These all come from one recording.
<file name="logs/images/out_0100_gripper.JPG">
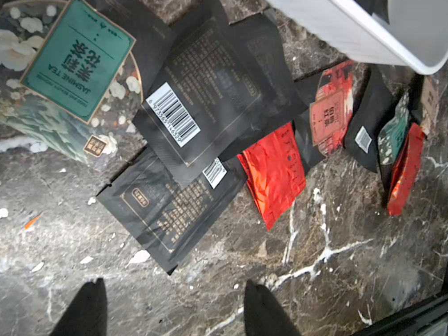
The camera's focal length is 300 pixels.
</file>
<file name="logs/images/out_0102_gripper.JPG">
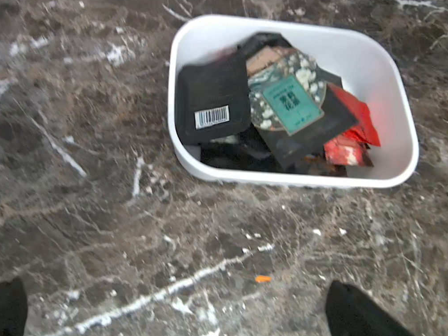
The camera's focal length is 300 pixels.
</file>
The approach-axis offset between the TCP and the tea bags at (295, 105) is 8.0 inches.
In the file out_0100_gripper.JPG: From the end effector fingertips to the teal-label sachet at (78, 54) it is 4.5 inches.
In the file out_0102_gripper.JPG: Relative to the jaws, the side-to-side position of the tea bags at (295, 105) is 4.3 inches right.
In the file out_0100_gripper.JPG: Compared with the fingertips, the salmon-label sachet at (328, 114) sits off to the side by 5.3 inches right.
